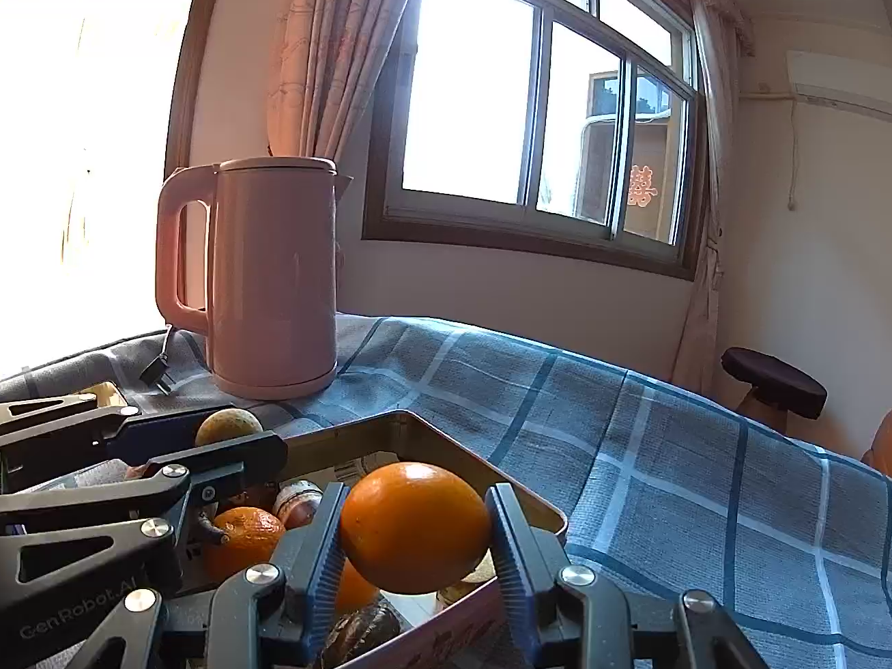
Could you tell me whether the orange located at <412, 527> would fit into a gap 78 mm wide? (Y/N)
Y

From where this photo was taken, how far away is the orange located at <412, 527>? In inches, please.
3.6 in

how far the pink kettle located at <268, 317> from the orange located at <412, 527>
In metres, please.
0.326 m

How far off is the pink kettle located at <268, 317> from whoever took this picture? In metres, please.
0.371 m

